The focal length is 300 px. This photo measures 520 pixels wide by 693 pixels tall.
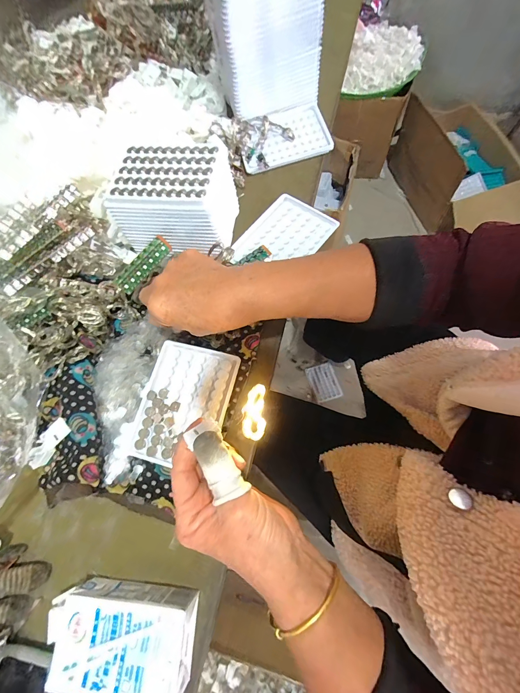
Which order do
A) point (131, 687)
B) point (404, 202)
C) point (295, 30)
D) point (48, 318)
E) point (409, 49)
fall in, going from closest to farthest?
point (131, 687) < point (48, 318) < point (295, 30) < point (409, 49) < point (404, 202)

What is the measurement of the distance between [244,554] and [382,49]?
148.1 centimetres

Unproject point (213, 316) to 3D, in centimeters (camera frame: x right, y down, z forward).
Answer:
(-4.0, -2.6, 26.2)

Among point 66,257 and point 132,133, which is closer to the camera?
point 66,257

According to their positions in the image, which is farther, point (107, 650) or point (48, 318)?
point (48, 318)

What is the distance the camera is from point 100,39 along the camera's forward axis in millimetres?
390

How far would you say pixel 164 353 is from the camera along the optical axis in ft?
1.16

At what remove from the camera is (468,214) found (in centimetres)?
106.9

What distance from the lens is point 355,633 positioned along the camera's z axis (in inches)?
8.48

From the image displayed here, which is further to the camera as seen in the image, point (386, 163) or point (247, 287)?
point (386, 163)

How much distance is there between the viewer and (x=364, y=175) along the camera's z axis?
1274mm

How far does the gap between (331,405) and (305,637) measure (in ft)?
2.68

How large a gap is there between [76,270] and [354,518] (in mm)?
468

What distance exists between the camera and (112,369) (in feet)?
1.16

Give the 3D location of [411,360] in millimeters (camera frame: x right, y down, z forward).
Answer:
(231, 22, 457)

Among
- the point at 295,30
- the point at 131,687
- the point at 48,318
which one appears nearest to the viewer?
the point at 131,687

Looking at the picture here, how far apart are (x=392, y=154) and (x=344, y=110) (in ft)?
1.00

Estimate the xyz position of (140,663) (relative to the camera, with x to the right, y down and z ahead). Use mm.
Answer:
(-94, 250, 236)

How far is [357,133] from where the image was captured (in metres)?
1.12

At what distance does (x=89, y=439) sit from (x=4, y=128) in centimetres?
42.2

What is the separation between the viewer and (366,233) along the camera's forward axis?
1.33 meters

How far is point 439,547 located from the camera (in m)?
0.21

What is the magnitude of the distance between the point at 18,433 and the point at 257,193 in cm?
42.3
